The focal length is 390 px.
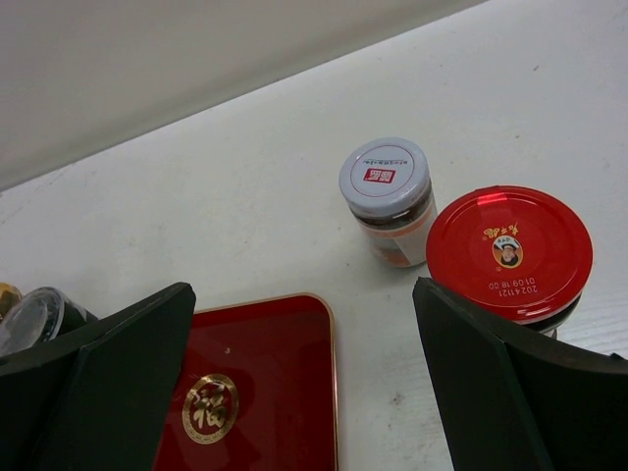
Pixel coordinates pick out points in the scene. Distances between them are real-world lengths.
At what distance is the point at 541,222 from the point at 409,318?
0.156 m

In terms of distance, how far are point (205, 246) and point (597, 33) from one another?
453 mm

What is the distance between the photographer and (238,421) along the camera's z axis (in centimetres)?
31.0

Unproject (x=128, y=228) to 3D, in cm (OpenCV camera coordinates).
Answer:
(-24.3, -1.4, 49.7)

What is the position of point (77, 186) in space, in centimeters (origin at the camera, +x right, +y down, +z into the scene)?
(-37.4, -8.1, 59.9)

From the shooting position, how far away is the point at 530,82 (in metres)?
0.375

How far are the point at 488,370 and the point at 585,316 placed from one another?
228 millimetres

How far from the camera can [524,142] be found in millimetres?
344

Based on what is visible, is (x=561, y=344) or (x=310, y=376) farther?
(x=310, y=376)

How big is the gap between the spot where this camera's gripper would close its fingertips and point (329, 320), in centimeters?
16.7

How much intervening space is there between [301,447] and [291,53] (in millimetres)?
483

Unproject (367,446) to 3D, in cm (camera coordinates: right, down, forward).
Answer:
(3.6, 14.6, 26.9)

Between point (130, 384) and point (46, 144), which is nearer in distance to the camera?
point (130, 384)

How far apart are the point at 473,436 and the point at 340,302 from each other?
9.43 inches

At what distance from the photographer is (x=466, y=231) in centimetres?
17.7

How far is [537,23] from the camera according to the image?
0.412 m

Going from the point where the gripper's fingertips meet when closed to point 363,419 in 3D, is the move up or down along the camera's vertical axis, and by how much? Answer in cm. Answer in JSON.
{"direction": "down", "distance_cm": 11.2}

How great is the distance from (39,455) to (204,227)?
15.23 inches

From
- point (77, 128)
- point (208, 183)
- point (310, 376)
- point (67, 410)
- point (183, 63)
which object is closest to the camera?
point (67, 410)

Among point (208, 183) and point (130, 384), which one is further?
point (208, 183)

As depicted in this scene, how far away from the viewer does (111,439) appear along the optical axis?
0.089 metres

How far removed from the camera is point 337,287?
1.118 ft

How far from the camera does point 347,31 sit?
510 mm

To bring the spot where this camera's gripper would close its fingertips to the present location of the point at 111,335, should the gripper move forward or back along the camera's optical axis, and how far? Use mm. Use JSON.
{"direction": "back", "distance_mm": 58}

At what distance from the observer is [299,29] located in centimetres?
50.4

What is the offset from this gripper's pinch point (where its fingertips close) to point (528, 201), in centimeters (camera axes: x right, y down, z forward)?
(10.1, -3.6, 2.3)

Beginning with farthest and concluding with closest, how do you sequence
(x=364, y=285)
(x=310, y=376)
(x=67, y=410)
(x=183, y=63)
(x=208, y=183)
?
(x=183, y=63) → (x=208, y=183) → (x=364, y=285) → (x=310, y=376) → (x=67, y=410)
